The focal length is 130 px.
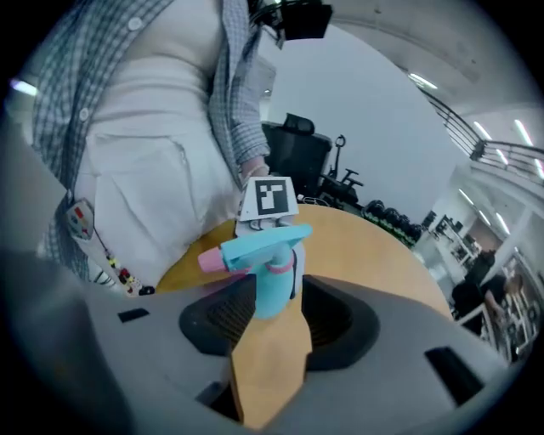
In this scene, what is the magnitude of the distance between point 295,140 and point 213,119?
1344 mm

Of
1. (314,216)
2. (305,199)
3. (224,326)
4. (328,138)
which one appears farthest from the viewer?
(328,138)

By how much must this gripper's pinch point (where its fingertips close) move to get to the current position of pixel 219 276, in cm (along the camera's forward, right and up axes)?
(11.5, -9.9, -6.6)

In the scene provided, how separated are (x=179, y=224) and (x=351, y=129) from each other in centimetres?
261.1

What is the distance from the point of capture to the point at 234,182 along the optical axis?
0.977ft

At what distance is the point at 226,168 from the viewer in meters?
0.259

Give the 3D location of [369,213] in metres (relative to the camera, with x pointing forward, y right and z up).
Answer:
(2.183, 1.836, 0.015)

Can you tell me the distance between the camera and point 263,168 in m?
0.264

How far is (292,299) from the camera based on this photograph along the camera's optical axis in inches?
8.97

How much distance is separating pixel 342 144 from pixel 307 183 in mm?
811

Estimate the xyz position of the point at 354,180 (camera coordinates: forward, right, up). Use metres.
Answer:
(1.556, 1.069, 0.461)

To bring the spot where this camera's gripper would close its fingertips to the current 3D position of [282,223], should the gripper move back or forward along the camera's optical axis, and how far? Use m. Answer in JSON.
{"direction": "forward", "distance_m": 0.086}

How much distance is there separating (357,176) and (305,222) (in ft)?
7.549

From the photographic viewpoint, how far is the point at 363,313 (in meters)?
0.047

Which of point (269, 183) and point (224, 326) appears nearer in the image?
point (224, 326)

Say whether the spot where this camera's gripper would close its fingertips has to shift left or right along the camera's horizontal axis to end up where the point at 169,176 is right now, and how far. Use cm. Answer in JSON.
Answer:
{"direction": "left", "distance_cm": 12.7}

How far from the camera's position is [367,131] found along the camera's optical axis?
65.85 inches

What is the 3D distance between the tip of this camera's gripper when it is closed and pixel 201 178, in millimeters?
182

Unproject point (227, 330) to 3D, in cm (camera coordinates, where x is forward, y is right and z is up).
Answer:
(6.7, -3.3, -8.0)

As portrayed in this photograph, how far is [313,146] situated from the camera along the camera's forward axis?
5.041ft

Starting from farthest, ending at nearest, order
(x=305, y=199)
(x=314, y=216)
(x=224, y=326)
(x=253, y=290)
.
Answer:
(x=305, y=199), (x=314, y=216), (x=253, y=290), (x=224, y=326)

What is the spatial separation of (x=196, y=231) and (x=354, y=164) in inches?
100.77

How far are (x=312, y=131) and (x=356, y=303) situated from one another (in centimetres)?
151.0

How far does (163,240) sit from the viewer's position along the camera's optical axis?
6.13 inches

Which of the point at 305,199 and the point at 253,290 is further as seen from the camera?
the point at 305,199

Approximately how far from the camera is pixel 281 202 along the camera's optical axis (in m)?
0.191

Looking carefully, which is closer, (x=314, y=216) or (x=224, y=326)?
(x=224, y=326)
